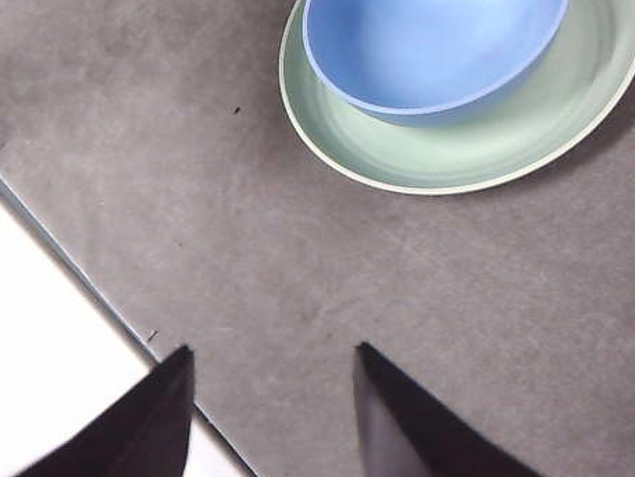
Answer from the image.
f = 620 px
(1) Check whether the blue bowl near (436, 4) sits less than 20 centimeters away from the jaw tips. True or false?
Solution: false
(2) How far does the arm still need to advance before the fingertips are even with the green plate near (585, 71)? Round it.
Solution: 24 centimeters or so.
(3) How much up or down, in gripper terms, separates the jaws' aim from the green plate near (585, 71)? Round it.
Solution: Nudge it 2 centimeters up.
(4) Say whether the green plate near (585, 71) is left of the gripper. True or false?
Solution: false
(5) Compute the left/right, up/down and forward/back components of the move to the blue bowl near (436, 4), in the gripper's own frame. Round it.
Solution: Move the gripper 10 centimeters right, 5 centimeters up and 29 centimeters forward.
